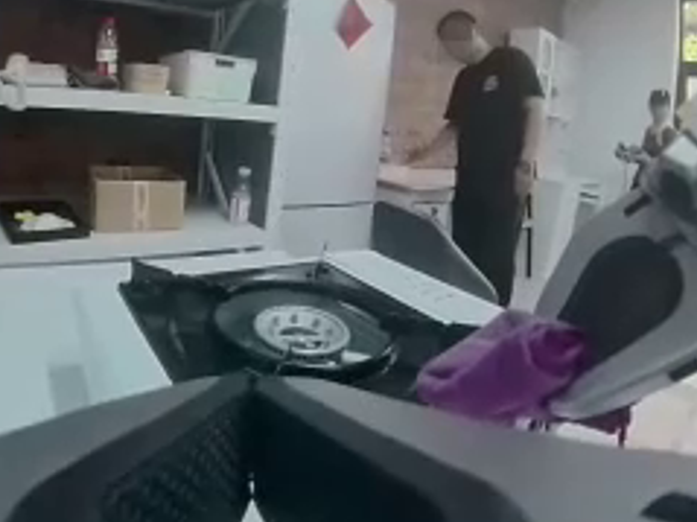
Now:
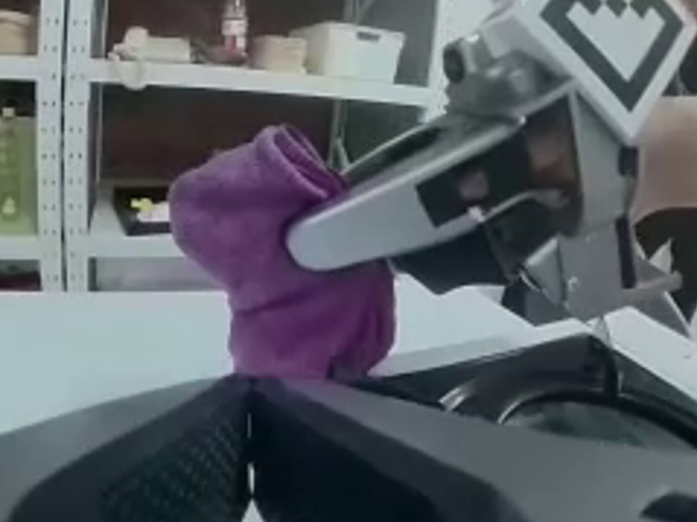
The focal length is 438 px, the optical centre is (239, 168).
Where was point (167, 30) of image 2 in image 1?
[46, 57]
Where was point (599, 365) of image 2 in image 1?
[318, 275]
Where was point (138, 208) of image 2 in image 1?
[21, 220]
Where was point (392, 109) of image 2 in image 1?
[247, 125]
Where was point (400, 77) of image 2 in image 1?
[254, 98]
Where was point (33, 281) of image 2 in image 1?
out of view
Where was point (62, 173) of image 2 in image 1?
out of view
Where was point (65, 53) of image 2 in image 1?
out of view
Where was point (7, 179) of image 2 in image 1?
out of view
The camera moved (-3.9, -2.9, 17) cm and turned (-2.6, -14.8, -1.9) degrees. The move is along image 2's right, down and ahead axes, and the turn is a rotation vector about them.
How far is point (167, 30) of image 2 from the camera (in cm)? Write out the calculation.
Same point in image 1: (46, 57)
Lens distortion: too large to triangulate
Estimated depth ~ 157.2 cm
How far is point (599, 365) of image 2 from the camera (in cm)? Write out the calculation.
Same point in image 1: (318, 275)
Lens distortion: too large to triangulate
Estimated depth ~ 20.1 cm
